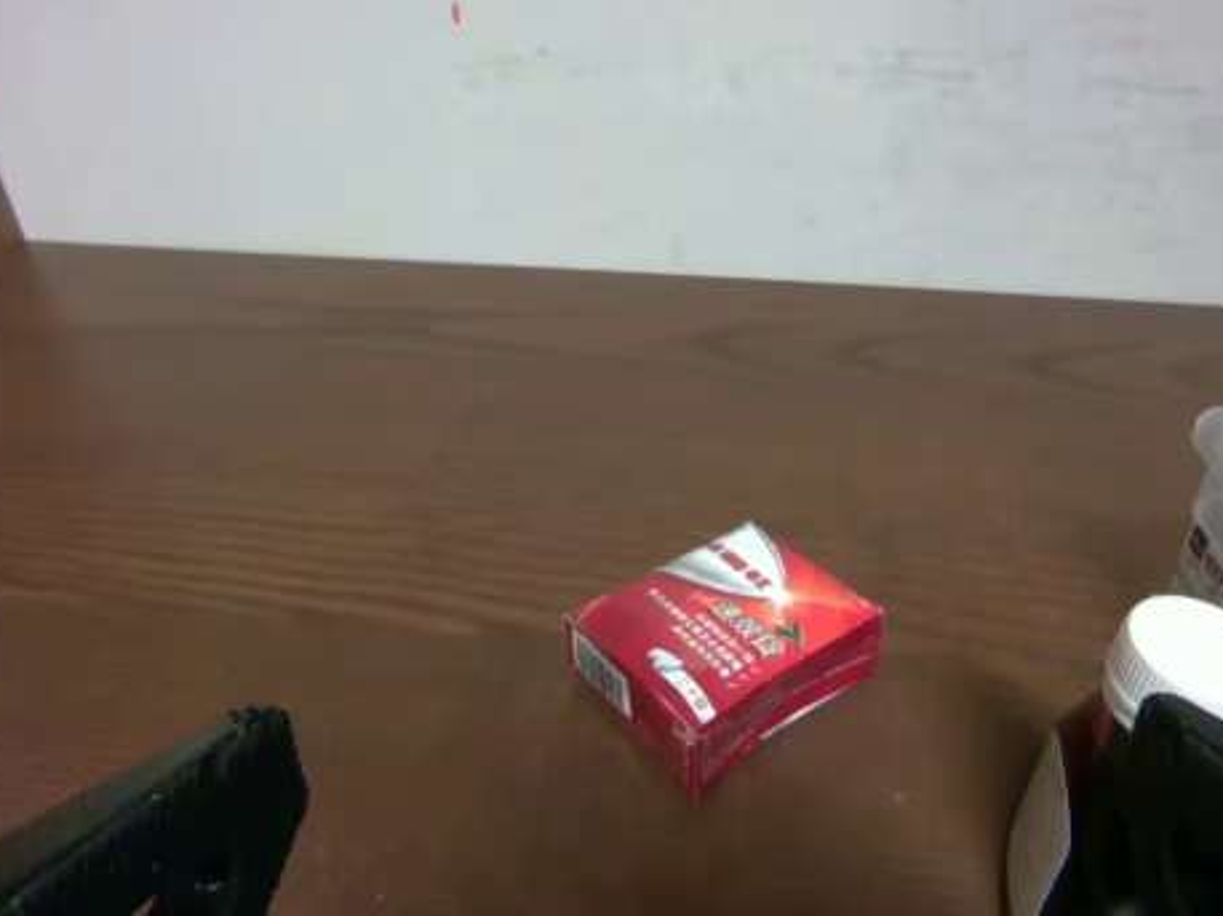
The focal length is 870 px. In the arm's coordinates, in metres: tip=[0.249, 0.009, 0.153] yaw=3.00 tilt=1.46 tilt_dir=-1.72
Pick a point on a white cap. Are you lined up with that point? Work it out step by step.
White cap: at (1186, 650)
Where the gripper would land if lowered straight down: below the image
Error right in the image ≈ 0.108 m
Error up in the image ≈ 0.068 m
Image right, in the arm's axes = (cos(yaw), sin(yaw)) = (cos(3.00), sin(3.00)) = (-0.990, 0.141)
Image up, in the arm's axes = (-sin(yaw), cos(yaw)) = (-0.141, -0.990)
Move = error right * image right + error up * image up = 0.108 * (-0.990, 0.141) + 0.068 * (-0.141, -0.990) = (-0.117, -0.052) m
Goal = tip + move = (0.249, 0.009) + (-0.117, -0.052) = (0.132, -0.043) m
Distance to move = sqrt((-0.117)^2 + (-0.052)^2) = 0.128 m
Lined up (within 0.02 m)? 0.128 >= 0.02, so no
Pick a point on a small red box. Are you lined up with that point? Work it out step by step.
Small red box: at (724, 644)
Where the gripper would land if lowered straight down: below the image
Error right in the image ≈ 0.017 m
Error up in the image ≈ 0.138 m
Image right, in the arm's axes = (cos(yaw), sin(yaw)) = (cos(3.00), sin(3.00)) = (-0.990, 0.141)
Image up, in the arm's axes = (-sin(yaw), cos(yaw)) = (-0.141, -0.990)
Move = error right * image right + error up * image up = 0.017 * (-0.990, 0.141) + 0.138 * (-0.141, -0.990) = (-0.036, -0.134) m
Goal = tip + move = (0.249, 0.009) + (-0.036, -0.134) = (0.213, -0.125) m
Distance to move = sqrt((-0.036)^2 + (-0.134)^2) = 0.139 m
Lined up (within 0.02 m)? 0.139 >= 0.02, so no
